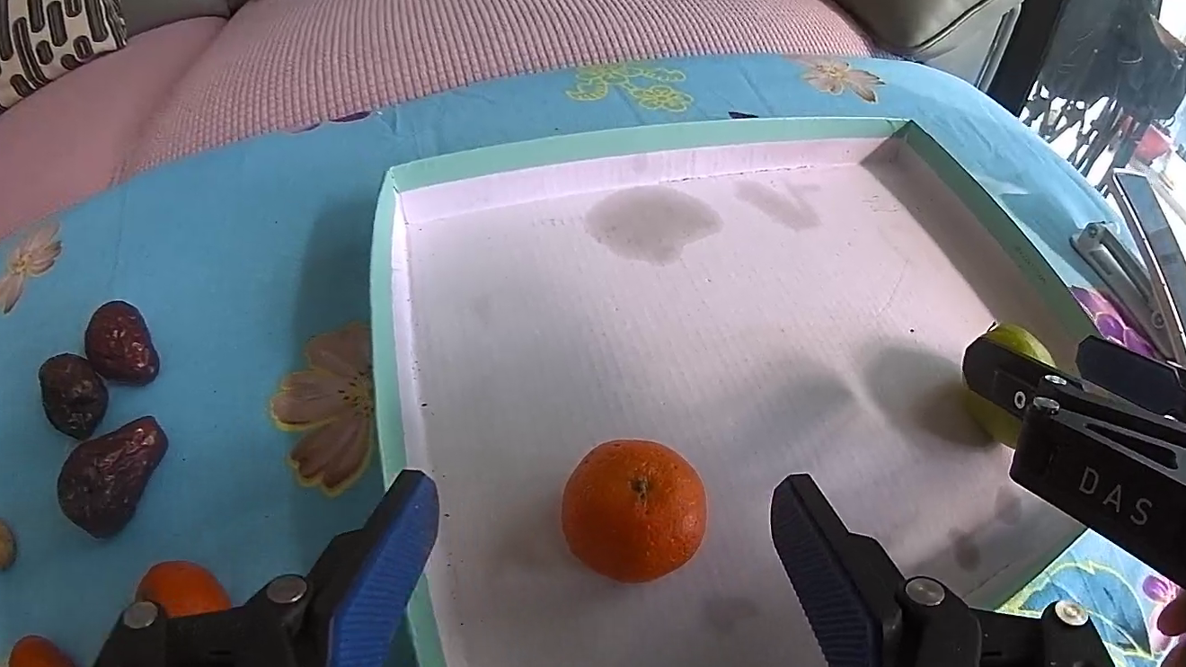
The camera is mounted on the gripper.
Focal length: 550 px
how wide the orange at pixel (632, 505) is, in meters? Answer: 0.037 meters.
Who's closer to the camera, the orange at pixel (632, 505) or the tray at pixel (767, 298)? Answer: The orange.
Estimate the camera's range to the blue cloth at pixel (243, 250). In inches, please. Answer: 8.9 inches.
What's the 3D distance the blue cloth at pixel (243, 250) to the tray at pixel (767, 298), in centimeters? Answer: 24.3 centimeters.
